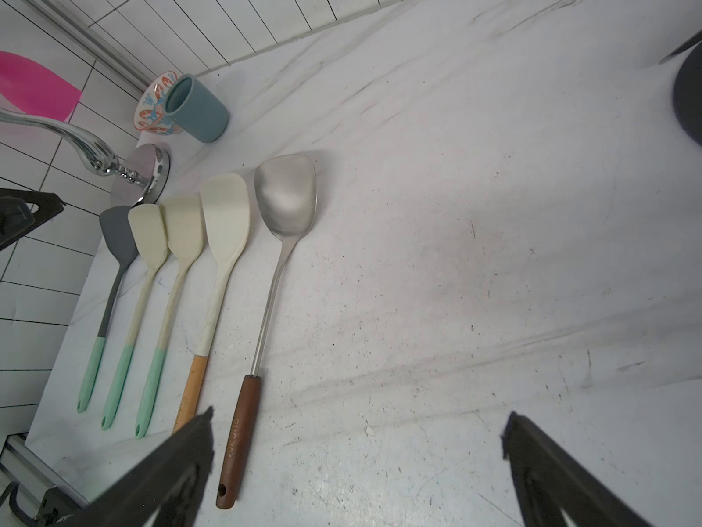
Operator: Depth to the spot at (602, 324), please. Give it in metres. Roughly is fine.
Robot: 0.22 m.
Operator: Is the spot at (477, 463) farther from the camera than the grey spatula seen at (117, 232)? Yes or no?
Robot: No.
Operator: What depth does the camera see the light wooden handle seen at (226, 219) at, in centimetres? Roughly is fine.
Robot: 41 cm.
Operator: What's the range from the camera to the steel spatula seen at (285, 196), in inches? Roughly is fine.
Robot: 15 in.
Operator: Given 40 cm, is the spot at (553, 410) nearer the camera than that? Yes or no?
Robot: Yes.
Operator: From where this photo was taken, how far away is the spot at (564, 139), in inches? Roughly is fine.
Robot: 10 in.
